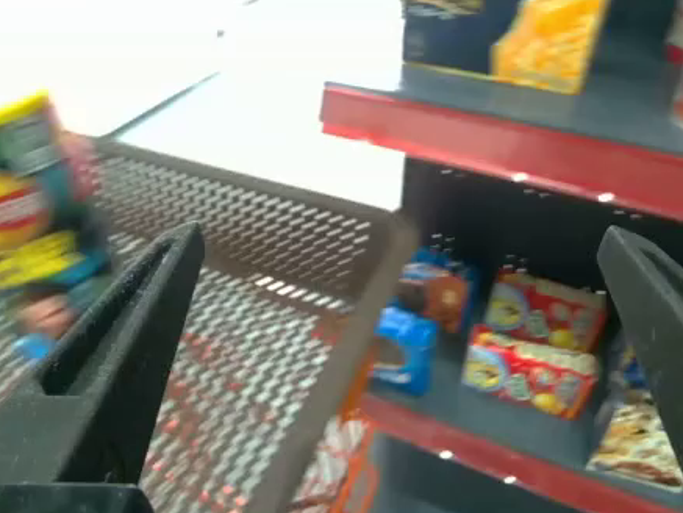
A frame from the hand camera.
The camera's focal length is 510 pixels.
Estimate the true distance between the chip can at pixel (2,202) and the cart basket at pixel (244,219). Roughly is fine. Looks like 21 cm.
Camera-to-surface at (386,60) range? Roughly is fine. Its depth is about 47 cm.
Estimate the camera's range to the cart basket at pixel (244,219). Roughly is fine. Roughly 43 cm from the viewpoint.
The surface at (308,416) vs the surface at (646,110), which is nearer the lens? The surface at (308,416) is in front.
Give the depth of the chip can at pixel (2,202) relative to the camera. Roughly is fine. About 24 cm.
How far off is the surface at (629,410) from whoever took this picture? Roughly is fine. The camera is 53 cm from the surface at (629,410).
